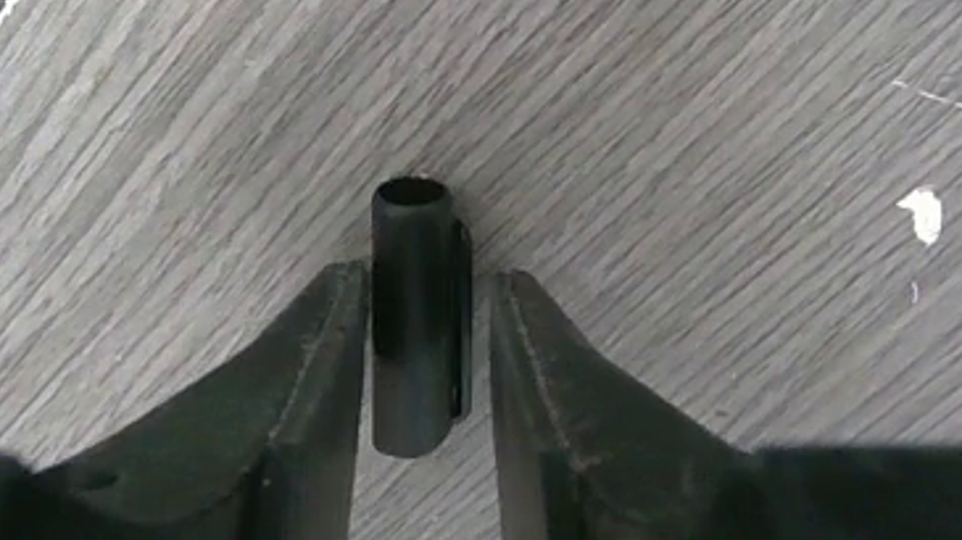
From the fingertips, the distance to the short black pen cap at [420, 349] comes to 1 centimeter.
